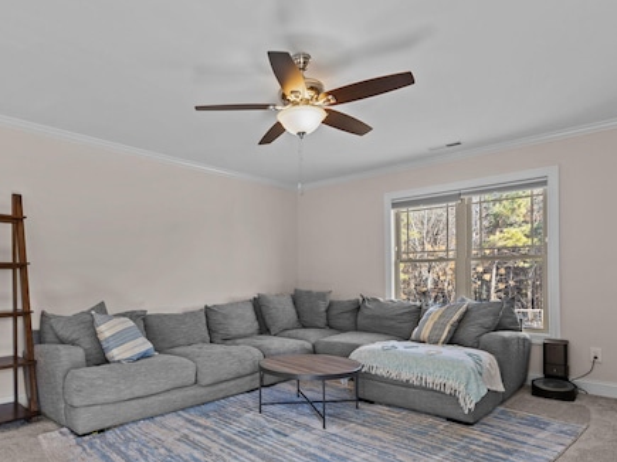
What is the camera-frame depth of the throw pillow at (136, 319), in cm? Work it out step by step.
Edge pixels: (115, 313), (146, 333)
Real size parallel to the image plane ≈ 35.1 cm
Apparent size = √((146 - 115)² + (333 - 313)²) = 37 px
Focal length ≈ 430 px
Distance from the camera = focal length × real size / apparent size = 430 × 35.1 / 37 = 407.9 cm
